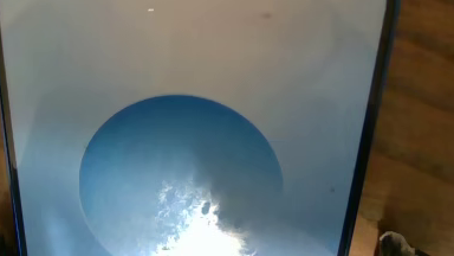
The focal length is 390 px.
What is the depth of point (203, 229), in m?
0.087
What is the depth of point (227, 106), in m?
0.077
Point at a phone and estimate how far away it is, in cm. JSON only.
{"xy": [190, 51], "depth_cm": 7.4}
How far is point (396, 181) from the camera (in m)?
0.088
